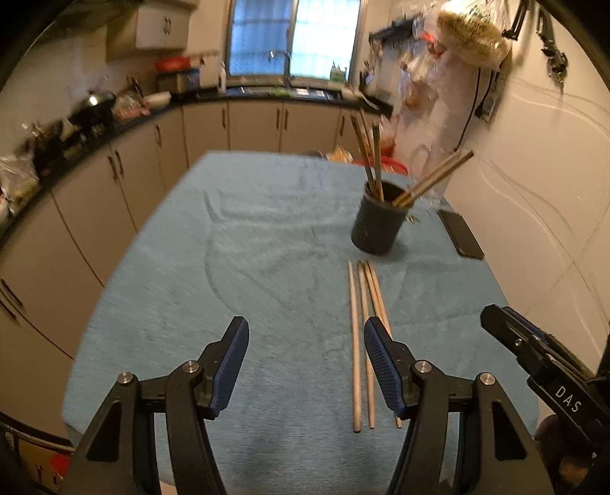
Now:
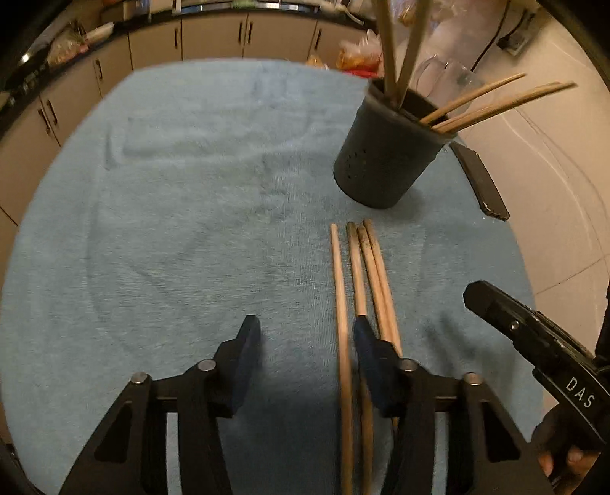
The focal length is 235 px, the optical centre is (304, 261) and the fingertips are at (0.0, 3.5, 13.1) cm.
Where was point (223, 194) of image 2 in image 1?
[291, 244]
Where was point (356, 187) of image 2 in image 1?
[362, 242]
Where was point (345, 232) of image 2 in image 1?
[356, 266]
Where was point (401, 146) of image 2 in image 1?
[384, 219]
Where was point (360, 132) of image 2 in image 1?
[361, 212]
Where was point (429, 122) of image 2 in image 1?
[397, 203]
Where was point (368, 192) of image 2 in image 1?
[369, 245]
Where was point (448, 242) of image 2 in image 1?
[425, 273]
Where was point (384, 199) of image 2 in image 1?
[379, 249]
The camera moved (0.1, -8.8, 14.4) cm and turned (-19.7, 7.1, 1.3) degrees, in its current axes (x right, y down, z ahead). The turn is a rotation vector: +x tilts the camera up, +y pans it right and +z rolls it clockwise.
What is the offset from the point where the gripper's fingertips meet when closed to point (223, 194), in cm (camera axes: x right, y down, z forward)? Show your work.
In image 1: (291, 244)
Lens distortion: too large to triangulate
Depth ≈ 17.5 cm
Right of the camera ≈ -6.5 cm
Down from the camera ≈ -5.4 cm
Offset = (right, down, depth) − fingertips = (-6.5, -5.4, 17.5) − (0.0, 3.5, 13.1) = (-6.5, -8.9, 4.4) cm
Between the fingers? no
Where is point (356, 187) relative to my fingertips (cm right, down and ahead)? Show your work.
In image 1: (362, 242)
Lens distortion: too large to triangulate
Depth ≈ 19.1 cm
Right of the camera ≈ 4.5 cm
Down from the camera ≈ -6.4 cm
Offset = (right, down, depth) − fingertips = (4.5, -6.4, 19.1) − (0.0, 3.5, 13.1) = (4.5, -9.9, 6.0) cm
Between the fingers? no
